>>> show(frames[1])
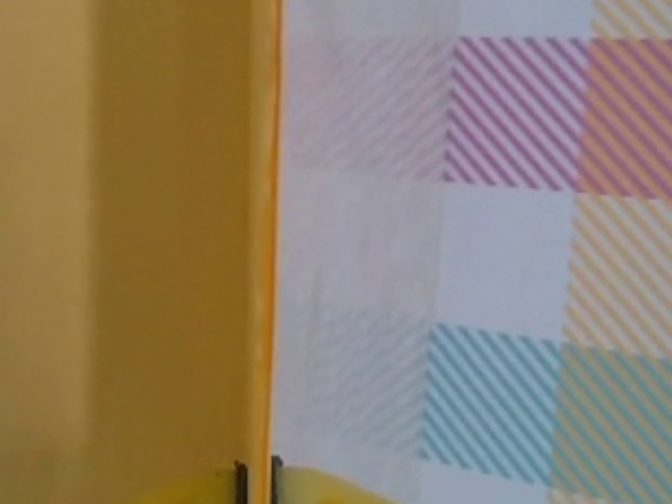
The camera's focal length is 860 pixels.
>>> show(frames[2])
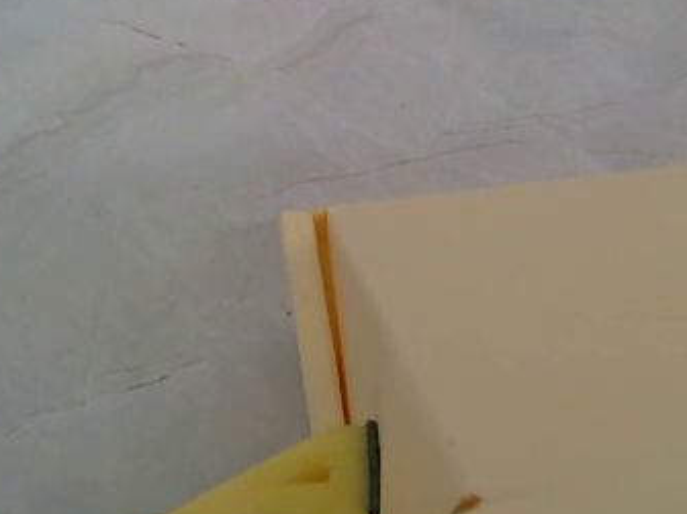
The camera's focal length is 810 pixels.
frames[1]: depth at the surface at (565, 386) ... 0.521 metres
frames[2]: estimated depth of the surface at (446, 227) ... 0.129 metres
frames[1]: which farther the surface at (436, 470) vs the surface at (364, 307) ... The surface at (436, 470)
